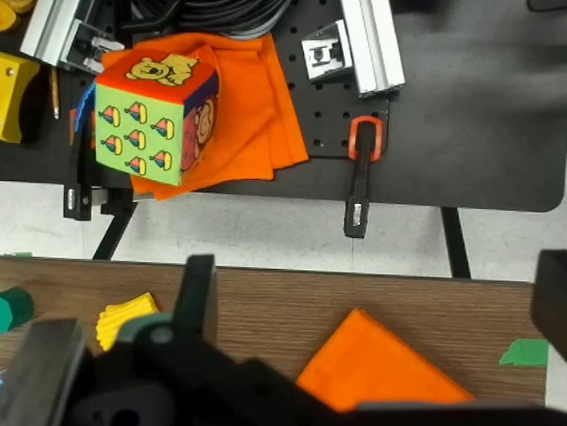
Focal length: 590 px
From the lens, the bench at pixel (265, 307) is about 58 centimetres away.
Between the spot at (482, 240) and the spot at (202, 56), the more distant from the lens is the spot at (482, 240).
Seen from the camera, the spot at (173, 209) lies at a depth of 132 centimetres.
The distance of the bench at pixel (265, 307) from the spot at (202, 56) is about 25 centimetres.
